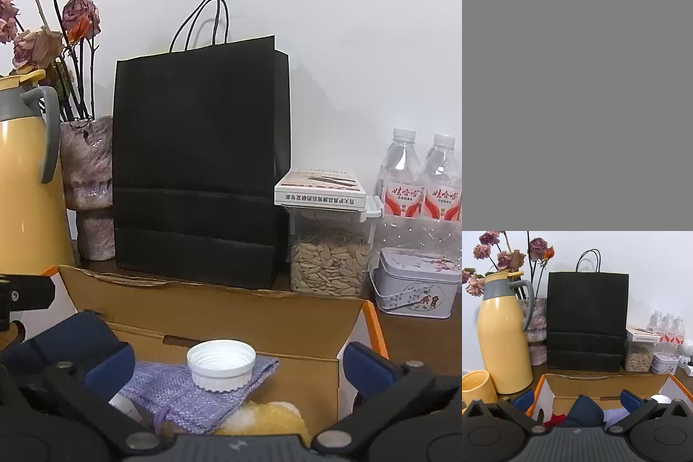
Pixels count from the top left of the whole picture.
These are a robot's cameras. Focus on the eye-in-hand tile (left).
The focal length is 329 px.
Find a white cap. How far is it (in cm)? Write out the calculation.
Pixel: (221, 364)
Edges: (187, 366), (254, 366)
Apparent span = 254 - 187 = 67 px
Real span ≈ 3.9 cm
Distance from the camera = focal length × real span / apparent span = 329 × 3.9 / 67 = 19.2 cm
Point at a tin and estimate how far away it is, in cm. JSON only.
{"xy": [417, 287], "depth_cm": 35.5}
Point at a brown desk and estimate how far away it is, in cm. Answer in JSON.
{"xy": [461, 344], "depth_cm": 30.7}
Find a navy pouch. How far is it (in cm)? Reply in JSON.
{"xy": [70, 340], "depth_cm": 24.3}
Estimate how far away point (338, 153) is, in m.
0.456
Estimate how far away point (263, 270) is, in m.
0.427
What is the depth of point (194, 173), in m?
0.418
